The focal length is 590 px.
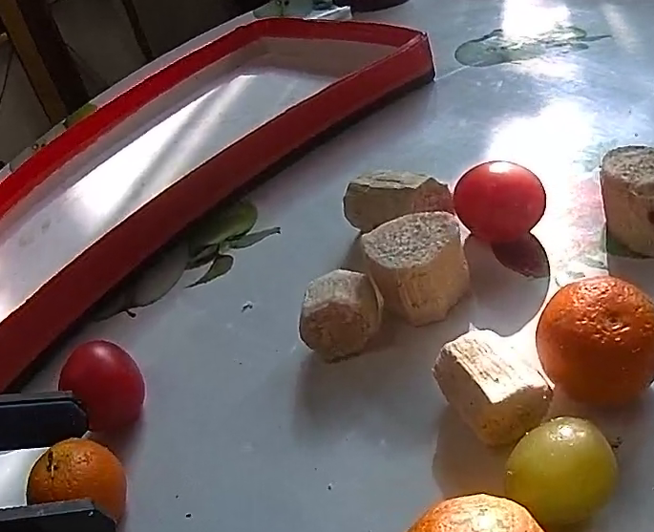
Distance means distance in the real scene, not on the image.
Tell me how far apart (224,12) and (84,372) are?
7.260 ft

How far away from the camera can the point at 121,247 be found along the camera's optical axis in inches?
10.21

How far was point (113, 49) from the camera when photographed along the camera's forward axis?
2022 mm

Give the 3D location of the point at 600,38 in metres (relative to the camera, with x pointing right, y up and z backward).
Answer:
(0.168, 0.162, -0.345)

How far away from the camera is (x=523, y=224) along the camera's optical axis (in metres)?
0.20

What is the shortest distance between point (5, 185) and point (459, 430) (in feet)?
1.25

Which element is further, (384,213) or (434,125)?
(434,125)

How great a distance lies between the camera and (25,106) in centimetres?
199.4

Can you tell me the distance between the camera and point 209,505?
16.8cm

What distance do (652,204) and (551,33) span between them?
24.0 centimetres

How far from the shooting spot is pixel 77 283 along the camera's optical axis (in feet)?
0.82

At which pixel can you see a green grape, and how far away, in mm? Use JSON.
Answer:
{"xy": [560, 469], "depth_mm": 120}

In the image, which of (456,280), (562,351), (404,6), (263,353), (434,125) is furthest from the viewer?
(404,6)

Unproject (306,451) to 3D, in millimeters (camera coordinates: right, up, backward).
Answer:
(-7, -55, -171)

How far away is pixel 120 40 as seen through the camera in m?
2.02

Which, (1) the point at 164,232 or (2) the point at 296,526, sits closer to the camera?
(2) the point at 296,526

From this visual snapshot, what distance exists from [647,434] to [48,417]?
0.614ft

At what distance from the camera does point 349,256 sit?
9.20 inches
